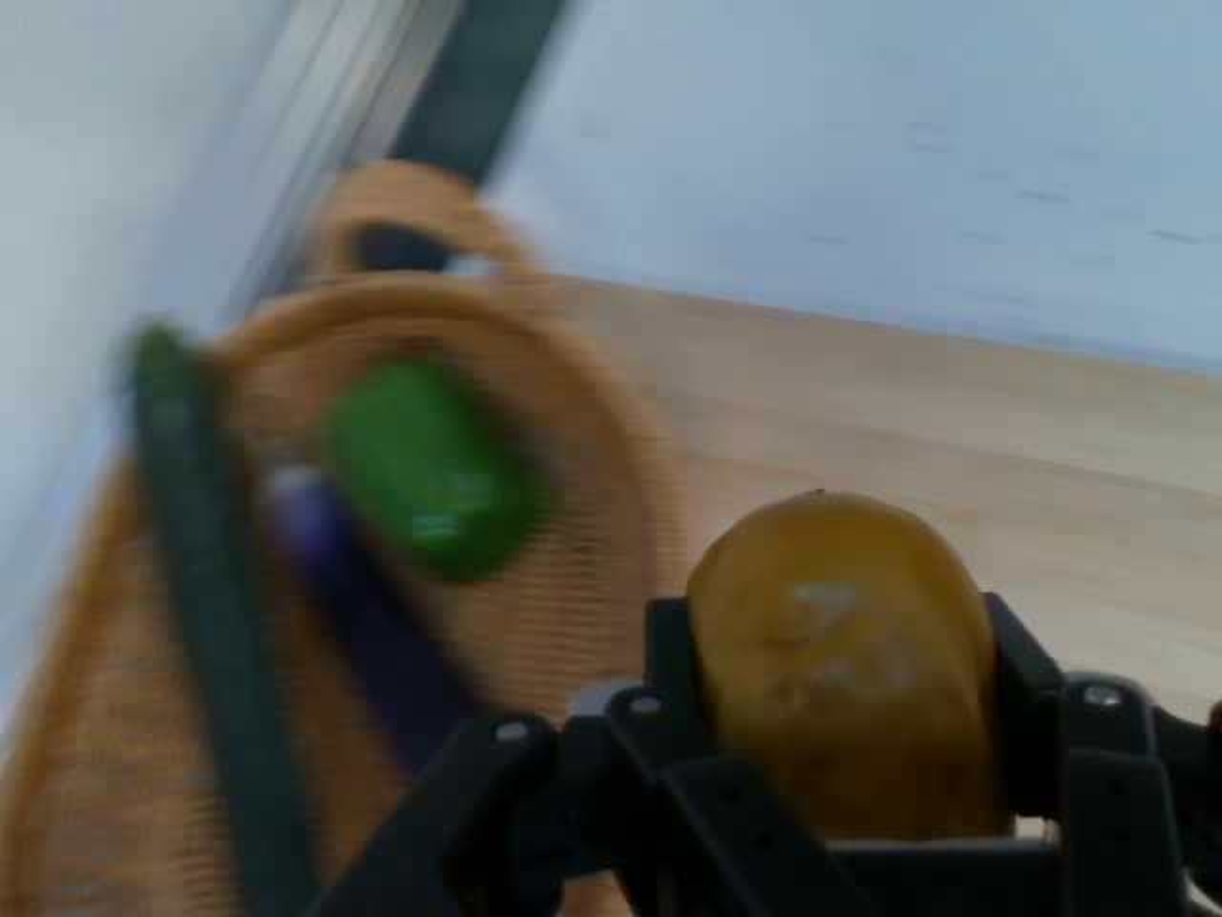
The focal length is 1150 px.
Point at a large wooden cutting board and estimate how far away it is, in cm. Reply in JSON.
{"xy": [915, 421], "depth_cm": 46.4}
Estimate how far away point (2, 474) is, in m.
0.605
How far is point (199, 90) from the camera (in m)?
0.648
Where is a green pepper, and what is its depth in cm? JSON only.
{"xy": [426, 465], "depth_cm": 43.4}
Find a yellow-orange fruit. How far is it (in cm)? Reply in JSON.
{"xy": [846, 658], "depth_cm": 14.5}
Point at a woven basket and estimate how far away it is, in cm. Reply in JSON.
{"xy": [573, 409], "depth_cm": 45.7}
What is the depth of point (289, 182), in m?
0.614
